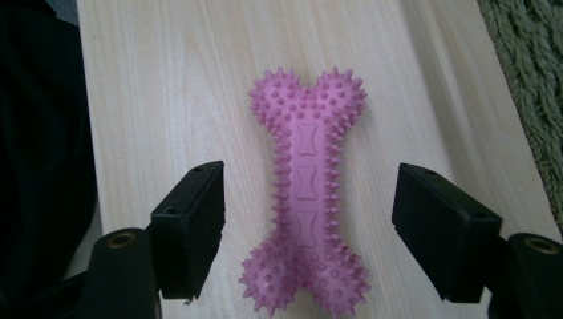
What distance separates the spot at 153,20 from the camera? approximately 0.183 m
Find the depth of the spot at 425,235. approximately 0.082 m
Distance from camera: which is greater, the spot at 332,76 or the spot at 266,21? the spot at 266,21
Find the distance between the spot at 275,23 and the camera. approximately 0.177 m
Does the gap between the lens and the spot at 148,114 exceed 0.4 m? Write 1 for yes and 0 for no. 0
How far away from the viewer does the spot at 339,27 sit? approximately 0.174 m
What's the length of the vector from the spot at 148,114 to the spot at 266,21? approximately 0.092 m
